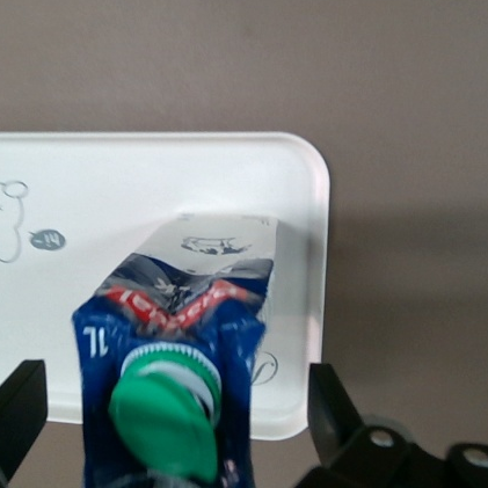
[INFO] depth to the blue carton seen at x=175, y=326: 12.9 cm
